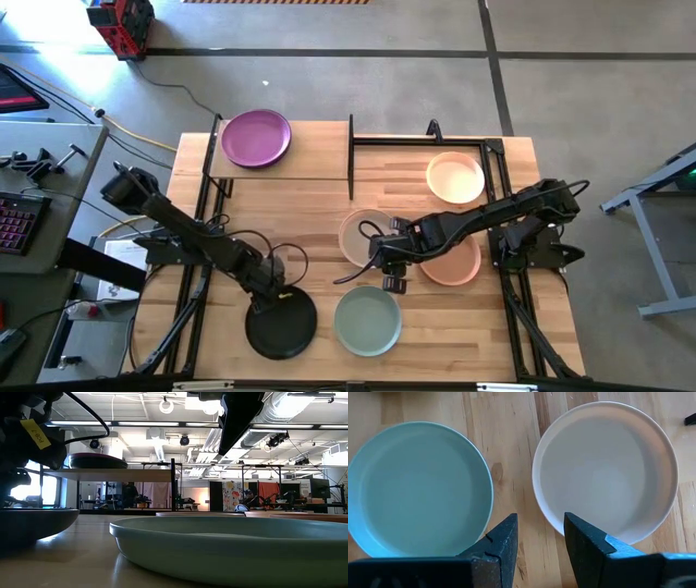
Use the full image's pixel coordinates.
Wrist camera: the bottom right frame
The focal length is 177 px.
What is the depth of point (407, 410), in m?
0.241
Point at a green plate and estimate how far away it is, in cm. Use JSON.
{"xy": [419, 490], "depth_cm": 23.5}
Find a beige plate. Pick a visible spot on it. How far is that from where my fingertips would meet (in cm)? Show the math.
Where the fingertips would meet: pixel (542, 520), depth: about 10.9 cm
Beige plate: pixel (606, 468), depth: about 24.1 cm
Ahead = object depth - fingertip depth = 24.1 - 10.9 = 13.2 cm
Right of the fingertips: about 10.1 cm
Down from the fingertips: about -4.9 cm
Distance = sqrt(ahead^2 + right^2 + down^2) = sqrt(13.2^2 + 10.1^2 + (-4.9)^2) = 17.3 cm
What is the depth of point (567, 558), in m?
0.237
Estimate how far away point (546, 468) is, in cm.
24.0
